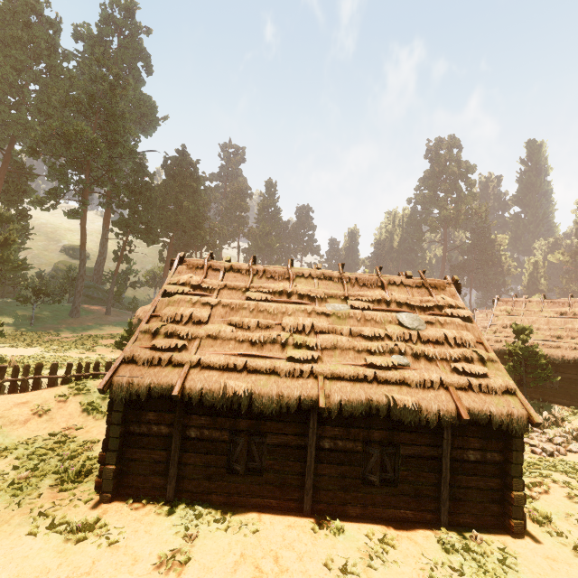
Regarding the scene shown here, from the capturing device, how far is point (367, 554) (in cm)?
709

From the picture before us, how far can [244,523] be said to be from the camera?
7.77 m

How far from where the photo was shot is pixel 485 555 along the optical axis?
7.34m

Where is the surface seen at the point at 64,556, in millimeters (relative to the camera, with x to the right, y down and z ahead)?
(-4914, 5863, 6328)

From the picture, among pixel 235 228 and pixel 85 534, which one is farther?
pixel 235 228

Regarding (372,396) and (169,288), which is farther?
(169,288)

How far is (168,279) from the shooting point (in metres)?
11.9

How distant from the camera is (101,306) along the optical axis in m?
48.8

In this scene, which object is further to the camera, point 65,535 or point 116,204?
point 116,204

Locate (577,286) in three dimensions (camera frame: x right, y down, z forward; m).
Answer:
(62.65, -0.49, 62.75)

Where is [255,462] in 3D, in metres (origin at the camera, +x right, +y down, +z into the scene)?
(-1.02, 5.22, 8.68)

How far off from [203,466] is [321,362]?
466 centimetres

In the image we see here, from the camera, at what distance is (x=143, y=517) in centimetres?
766

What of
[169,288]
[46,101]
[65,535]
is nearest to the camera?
[65,535]

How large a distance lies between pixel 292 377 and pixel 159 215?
47815 mm

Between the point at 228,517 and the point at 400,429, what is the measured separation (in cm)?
549

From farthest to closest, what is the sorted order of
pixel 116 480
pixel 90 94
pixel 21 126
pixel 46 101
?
pixel 46 101 → pixel 21 126 → pixel 90 94 → pixel 116 480

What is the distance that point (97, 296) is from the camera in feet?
171

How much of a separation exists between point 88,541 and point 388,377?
8.66 metres

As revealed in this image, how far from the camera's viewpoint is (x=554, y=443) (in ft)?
50.5

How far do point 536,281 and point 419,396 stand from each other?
84.2 meters

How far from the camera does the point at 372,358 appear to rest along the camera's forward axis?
9.28m

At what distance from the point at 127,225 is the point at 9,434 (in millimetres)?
37399
